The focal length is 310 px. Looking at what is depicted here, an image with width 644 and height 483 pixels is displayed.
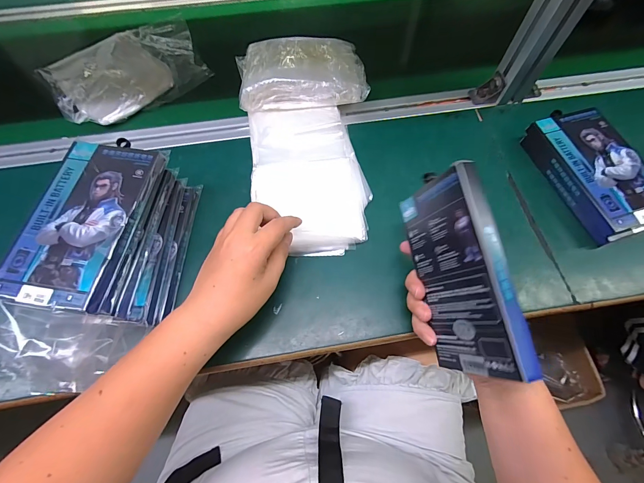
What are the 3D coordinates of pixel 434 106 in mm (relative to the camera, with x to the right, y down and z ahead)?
(171, -204, 460)

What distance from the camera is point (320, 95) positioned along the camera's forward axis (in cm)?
41.6

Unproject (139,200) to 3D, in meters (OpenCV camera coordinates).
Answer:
(-0.175, -0.039, 0.296)

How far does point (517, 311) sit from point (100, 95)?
0.527m

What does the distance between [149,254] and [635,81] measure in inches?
30.16

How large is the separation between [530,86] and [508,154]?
11.3cm

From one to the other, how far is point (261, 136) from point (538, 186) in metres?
0.368

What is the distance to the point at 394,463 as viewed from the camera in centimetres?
33.1

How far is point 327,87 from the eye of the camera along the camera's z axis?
40.9 centimetres

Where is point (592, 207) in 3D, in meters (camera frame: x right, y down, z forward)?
(0.313, -0.039, 0.354)

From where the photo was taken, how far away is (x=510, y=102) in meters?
0.456

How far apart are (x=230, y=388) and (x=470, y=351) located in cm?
33.4

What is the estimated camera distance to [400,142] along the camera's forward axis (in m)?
0.429

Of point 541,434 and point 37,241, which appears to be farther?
point 37,241

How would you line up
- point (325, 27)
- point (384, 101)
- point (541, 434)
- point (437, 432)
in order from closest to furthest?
point (541, 434)
point (437, 432)
point (384, 101)
point (325, 27)

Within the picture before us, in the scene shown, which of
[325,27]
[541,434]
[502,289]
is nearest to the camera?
[502,289]

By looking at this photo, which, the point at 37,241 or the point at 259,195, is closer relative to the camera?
the point at 37,241

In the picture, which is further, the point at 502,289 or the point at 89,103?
the point at 89,103

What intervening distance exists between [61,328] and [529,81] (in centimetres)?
63.9

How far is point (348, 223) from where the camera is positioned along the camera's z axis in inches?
14.50

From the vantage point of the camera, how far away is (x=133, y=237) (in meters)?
0.300

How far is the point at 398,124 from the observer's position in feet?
1.462

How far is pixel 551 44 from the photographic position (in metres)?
0.372
